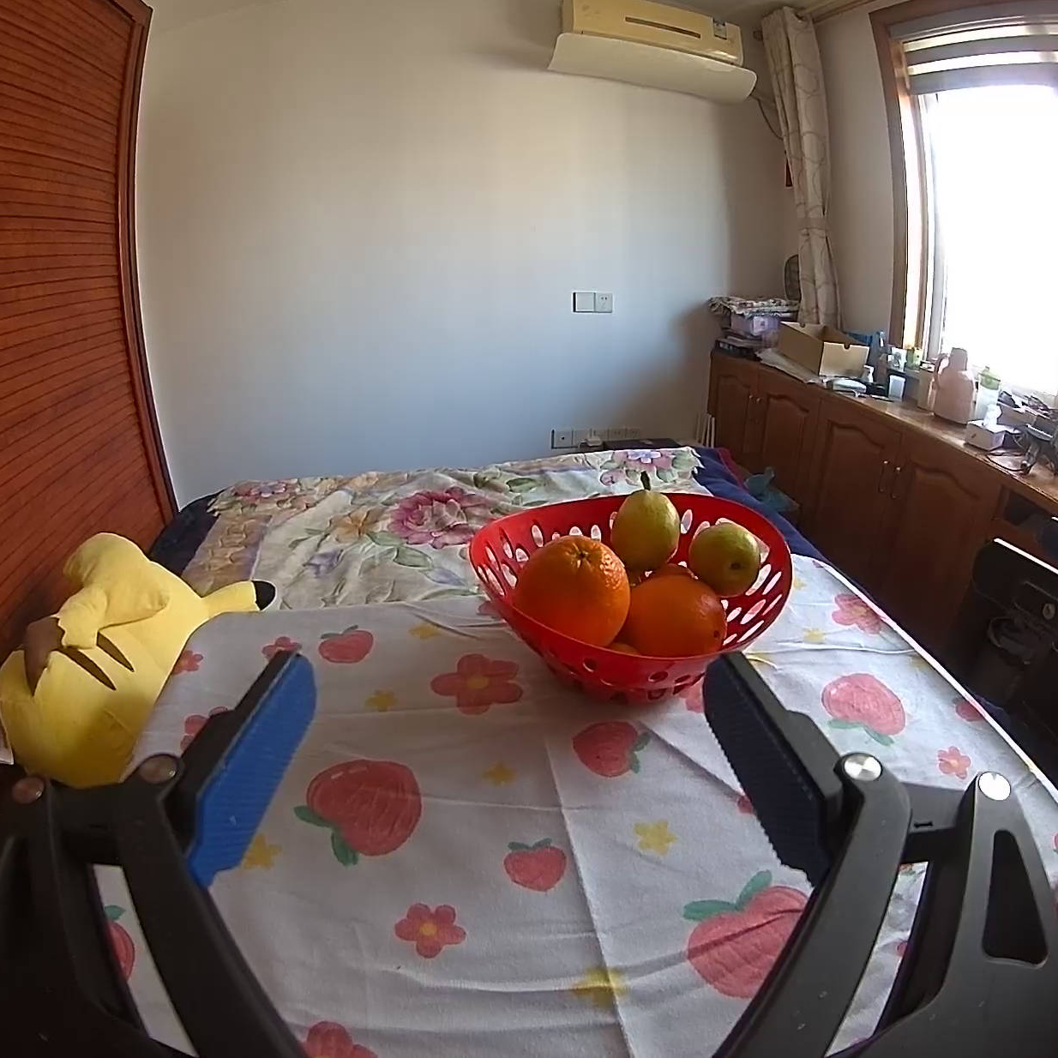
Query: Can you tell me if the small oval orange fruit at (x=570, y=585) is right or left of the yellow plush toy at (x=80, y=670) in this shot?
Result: right
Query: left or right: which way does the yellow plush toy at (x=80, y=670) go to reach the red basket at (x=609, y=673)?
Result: right
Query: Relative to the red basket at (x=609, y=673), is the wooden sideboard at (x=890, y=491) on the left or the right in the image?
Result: right
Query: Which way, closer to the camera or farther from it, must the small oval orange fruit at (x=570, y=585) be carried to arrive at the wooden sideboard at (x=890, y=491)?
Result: farther
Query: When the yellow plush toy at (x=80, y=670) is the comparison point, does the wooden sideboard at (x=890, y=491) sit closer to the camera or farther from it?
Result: farther
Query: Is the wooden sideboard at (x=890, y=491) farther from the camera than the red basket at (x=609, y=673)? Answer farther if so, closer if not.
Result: farther
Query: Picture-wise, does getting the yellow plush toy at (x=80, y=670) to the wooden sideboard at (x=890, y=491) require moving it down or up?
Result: up
